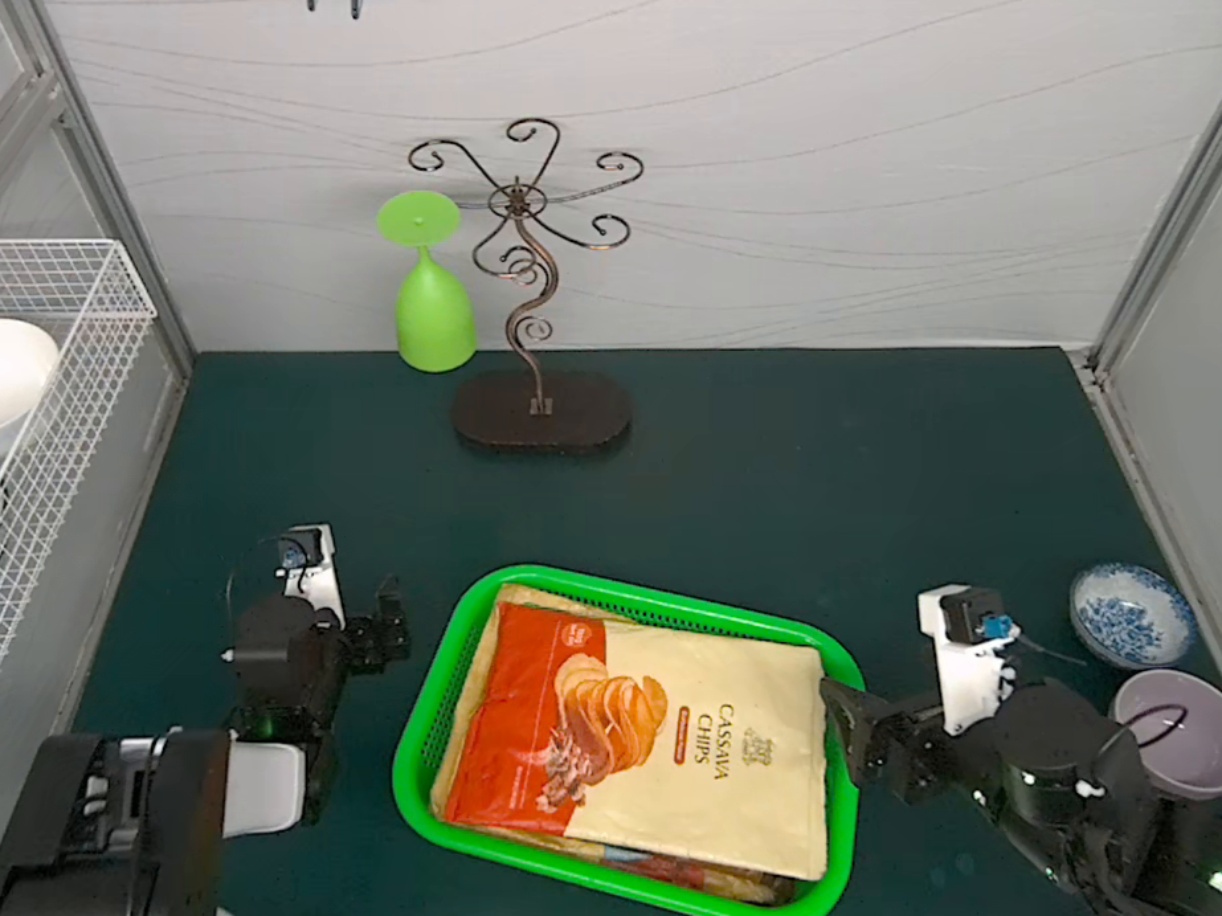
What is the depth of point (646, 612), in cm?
91.4
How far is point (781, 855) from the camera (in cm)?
74.1
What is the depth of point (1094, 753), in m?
0.52
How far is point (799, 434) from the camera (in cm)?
118.6
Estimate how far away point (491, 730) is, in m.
0.81
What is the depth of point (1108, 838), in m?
0.53
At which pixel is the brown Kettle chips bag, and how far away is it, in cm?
(716, 880), 78.8 cm
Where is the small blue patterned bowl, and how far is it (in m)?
(1135, 616), 0.993 m
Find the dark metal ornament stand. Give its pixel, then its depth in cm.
(499, 412), 117.1 cm
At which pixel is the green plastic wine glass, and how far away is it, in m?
(442, 340), 0.988 m
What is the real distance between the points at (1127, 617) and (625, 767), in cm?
56.8
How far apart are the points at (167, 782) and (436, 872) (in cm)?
34.4
